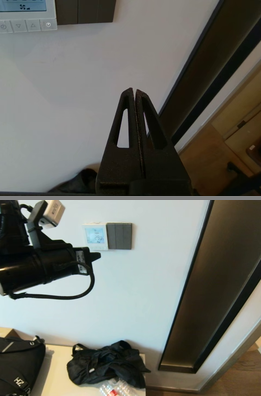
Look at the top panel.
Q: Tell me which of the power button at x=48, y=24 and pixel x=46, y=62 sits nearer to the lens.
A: the power button at x=48, y=24
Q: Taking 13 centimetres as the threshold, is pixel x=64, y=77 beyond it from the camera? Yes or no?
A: yes
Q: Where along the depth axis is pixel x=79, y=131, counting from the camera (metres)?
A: approx. 0.445 metres
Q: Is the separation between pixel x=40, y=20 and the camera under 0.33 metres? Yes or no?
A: yes
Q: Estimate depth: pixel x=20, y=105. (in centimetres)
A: approx. 30.5 centimetres
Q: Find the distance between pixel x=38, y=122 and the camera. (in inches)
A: approx. 13.8 inches
